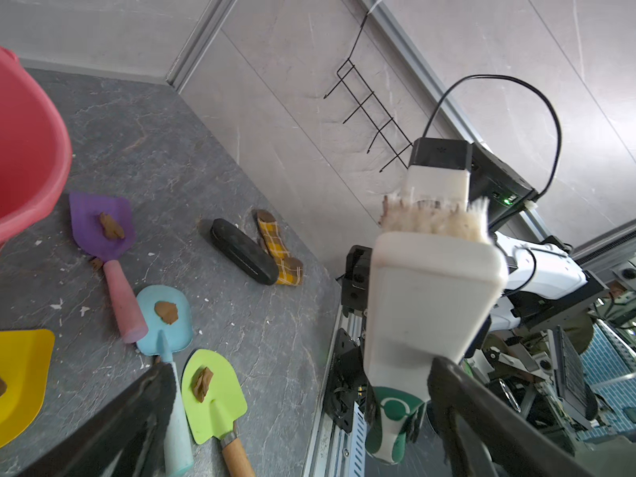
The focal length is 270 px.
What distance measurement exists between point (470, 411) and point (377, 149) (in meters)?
0.691

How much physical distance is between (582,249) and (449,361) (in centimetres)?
80.1

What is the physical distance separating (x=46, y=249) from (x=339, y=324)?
0.561 m

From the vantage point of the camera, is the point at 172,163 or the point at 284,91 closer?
the point at 172,163

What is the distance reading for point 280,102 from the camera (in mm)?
721

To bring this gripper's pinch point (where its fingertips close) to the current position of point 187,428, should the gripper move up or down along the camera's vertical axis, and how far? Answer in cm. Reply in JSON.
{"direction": "down", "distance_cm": 14.5}

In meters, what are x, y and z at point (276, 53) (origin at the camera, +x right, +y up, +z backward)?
(-0.111, 0.456, -0.680)

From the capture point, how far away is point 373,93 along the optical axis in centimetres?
66.1

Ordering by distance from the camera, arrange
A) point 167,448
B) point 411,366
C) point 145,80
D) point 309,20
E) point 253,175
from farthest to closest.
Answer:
point 253,175 > point 309,20 > point 145,80 > point 167,448 > point 411,366

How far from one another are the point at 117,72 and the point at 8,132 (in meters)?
0.484

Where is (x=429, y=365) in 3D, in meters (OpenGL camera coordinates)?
(0.043, -0.046, -0.108)

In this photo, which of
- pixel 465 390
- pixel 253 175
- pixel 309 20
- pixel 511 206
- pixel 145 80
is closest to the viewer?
pixel 465 390

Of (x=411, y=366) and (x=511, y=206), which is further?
(x=511, y=206)

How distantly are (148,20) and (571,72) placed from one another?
34.82 inches

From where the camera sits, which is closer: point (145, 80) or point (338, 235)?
point (145, 80)

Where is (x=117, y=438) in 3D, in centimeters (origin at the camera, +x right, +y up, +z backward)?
(-5.2, -4.8, -6.8)

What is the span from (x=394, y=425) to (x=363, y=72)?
0.698 meters

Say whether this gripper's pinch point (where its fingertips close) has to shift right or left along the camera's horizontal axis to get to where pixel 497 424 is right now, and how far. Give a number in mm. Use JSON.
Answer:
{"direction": "right", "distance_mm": 50}

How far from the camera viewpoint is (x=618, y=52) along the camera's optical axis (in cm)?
53.1

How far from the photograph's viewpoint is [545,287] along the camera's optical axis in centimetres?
38.2

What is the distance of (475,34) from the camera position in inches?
22.49

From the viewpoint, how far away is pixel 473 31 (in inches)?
22.47

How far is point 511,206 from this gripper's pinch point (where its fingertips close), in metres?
0.220

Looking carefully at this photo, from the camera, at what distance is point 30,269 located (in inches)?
10.51

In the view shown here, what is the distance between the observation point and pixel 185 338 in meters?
0.347

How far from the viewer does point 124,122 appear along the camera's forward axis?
476mm

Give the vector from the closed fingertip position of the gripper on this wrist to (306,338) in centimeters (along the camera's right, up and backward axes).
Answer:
(-1.9, -14.2, -45.4)
